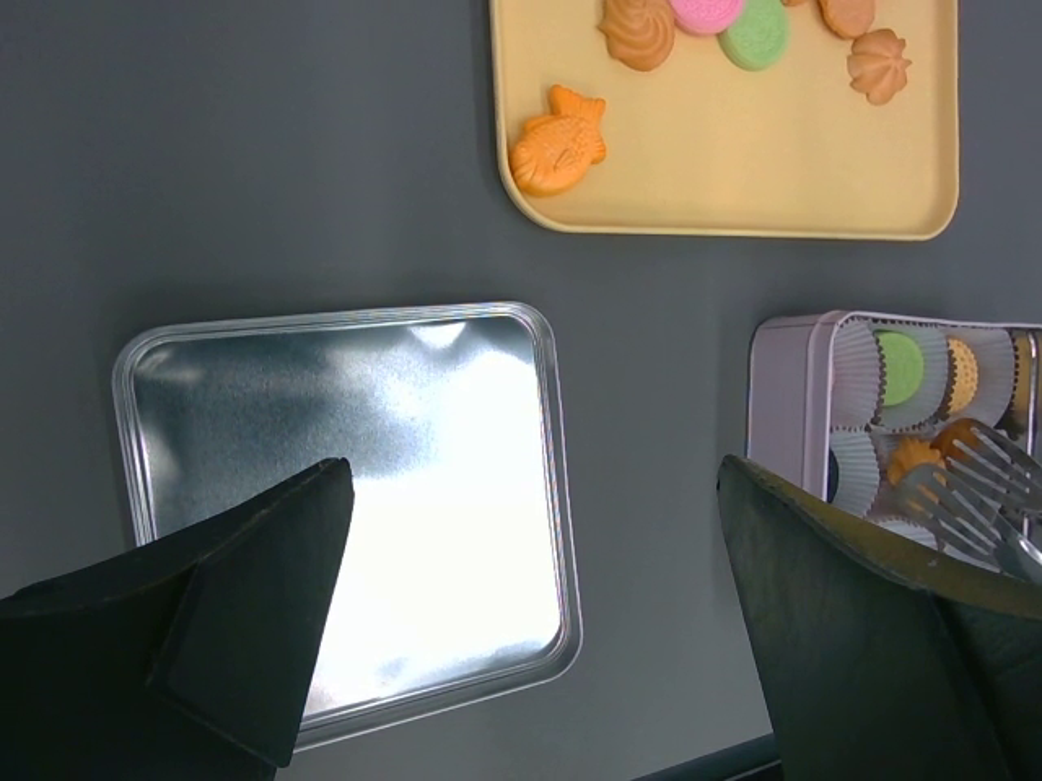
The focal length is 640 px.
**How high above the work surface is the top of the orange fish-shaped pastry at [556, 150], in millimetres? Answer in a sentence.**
Measured up from the work surface, the highest point of the orange fish-shaped pastry at [556, 150] is at 20 mm.

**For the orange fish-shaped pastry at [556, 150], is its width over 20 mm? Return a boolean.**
True

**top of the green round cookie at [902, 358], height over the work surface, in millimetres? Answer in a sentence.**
Measured up from the work surface, the highest point of the green round cookie at [902, 358] is at 28 mm.

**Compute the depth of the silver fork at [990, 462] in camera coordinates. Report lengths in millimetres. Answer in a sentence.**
Relative to the camera, the silver fork at [990, 462] sits at a depth of 373 mm.

